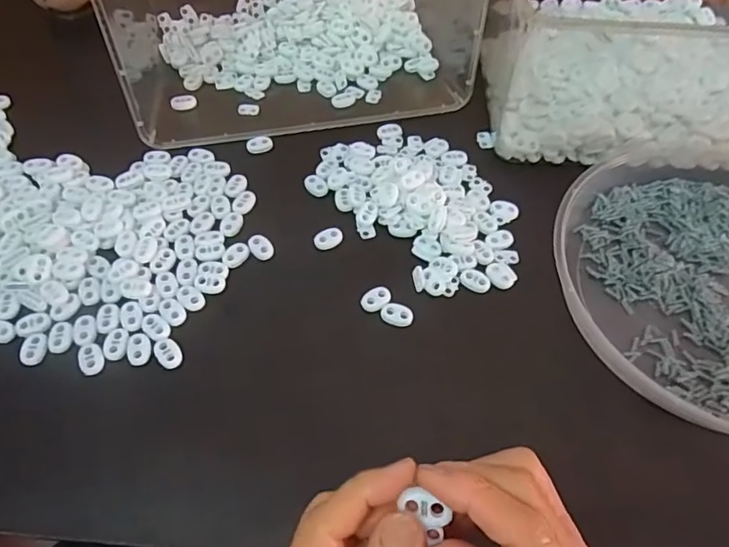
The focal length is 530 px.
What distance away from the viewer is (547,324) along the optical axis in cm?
37.9

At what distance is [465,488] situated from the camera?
0.207 meters

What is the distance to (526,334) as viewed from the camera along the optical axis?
0.383 meters

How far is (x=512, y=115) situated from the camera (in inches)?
18.00

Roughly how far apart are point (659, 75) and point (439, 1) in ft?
0.794

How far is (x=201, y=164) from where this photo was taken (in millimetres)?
443

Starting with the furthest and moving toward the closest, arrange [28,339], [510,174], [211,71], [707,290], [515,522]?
1. [211,71]
2. [510,174]
3. [707,290]
4. [28,339]
5. [515,522]

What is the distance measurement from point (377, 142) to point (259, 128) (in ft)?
0.351

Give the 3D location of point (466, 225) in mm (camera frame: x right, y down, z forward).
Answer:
(79, -38, 414)

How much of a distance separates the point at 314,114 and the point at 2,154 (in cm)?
26.8

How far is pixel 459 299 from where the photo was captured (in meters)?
0.393

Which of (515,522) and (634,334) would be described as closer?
(515,522)

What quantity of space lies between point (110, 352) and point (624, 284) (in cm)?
37.1

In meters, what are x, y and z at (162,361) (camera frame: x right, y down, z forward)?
(-0.135, 0.058, 0.346)

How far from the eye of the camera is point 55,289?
366 mm

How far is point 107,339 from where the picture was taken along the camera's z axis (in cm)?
35.2

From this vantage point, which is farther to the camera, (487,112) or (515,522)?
(487,112)

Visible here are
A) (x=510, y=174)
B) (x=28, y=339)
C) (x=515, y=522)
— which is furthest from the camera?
(x=510, y=174)

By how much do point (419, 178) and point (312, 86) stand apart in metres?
0.159

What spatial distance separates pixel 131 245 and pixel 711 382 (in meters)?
0.416

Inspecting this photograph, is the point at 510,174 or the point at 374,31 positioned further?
the point at 374,31

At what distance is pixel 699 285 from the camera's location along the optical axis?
15.83 inches

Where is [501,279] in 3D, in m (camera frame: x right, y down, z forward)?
(0.102, 0.004, 0.397)
